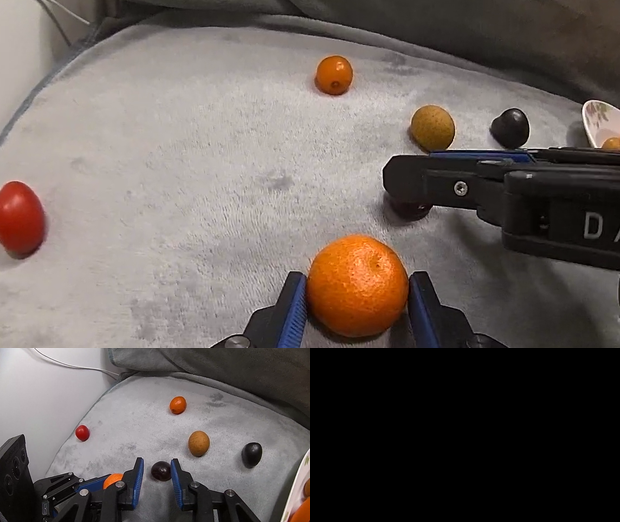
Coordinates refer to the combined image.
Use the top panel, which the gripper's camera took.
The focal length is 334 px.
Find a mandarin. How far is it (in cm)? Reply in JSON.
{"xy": [357, 285], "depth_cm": 10.4}
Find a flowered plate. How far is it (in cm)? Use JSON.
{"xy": [600, 117], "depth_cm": 24.6}
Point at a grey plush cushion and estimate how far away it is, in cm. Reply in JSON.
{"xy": [158, 279], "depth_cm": 11.0}
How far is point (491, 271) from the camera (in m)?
0.147
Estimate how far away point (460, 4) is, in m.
0.234
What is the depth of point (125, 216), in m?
0.122
